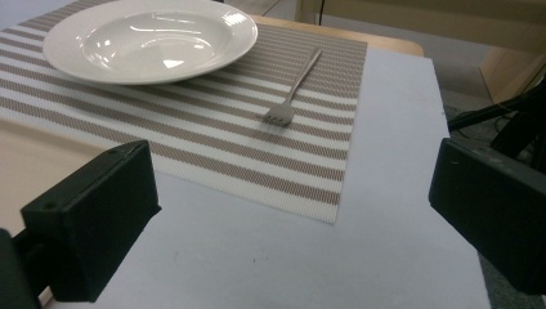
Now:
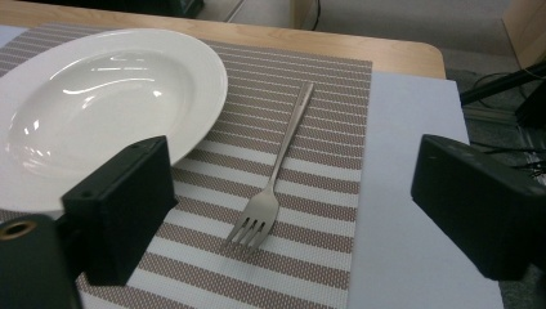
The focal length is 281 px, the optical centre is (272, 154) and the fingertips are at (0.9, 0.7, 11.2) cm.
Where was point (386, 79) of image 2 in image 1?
[378, 53]
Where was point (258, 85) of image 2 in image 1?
[276, 47]
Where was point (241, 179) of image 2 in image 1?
[264, 98]
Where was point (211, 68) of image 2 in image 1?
[245, 24]
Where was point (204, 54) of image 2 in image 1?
[239, 16]
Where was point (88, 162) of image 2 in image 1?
[139, 75]
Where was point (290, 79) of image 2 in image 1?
[302, 46]
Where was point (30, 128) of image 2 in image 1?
[101, 43]
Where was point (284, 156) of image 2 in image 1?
[297, 87]
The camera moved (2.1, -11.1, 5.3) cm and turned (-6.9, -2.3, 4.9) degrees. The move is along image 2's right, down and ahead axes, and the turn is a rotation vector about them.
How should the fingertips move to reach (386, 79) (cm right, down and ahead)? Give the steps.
In image 1: (378, 53)
Lens distortion: small
Corrected for the turn = (378, 53) rotated by (6.9, 2.3, -4.9) degrees = (386, 1)
Shift in y = 1 - 79 = -78 px
Pixels from centre = 1 - 154 = -153 px
Depth = (focal length × move down - pixels from centre × move ahead) / shift = (281 × (-11.1) - (-153) × 5.3) / (-78) = (-3119.1 - (-810.9)) / (-78) = -2308.2 / (-78) = 29.6 cm
Right of the camera = (x - centre x) × depth / focal length = (386 - 272) × 29.6 / 281 = 12.0 cm
Down from the camera = (y - centre y) × depth / focal length = (79 - 154) × 29.6 / 281 = -7.9 cm
Offset = (right, down, depth) - fingertips = (12.0, -7.9, 29.6) - (0.9, 0.7, 11.2) = (11.1, -8.6, 18.4) cm
Would the fingertips close on that exact spot? no
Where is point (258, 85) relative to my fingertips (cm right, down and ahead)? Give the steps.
In image 1: (276, 47)
Lens distortion: small
Corrected for the turn = (276, 47) rotated by (6.9, 2.3, -4.9) degrees = (277, 6)
Shift in y = 6 - 85 = -79 px
Pixels from centre = 6 - 154 = -148 px
Depth = (focal length × move down - pixels from centre × move ahead) / shift = (281 × (-11.1) - (-148) × 5.3) / (-79) = (-3119.1 - (-784.4)) / (-79) = -2334.7 / (-79) = 29.6 cm
Right of the camera = (x - centre x) × depth / focal length = (258 - 272) × 29.6 / 281 = -1.5 cm
Down from the camera = (y - centre y) × depth / focal length = (85 - 154) × 29.6 / 281 = -7.3 cm
Offset = (right, down, depth) - fingertips = (-1.5, -7.3, 29.6) - (0.9, 0.7, 11.2) = (-2.4, -8.0, 18.4) cm
Would the fingertips close on that exact spot? no
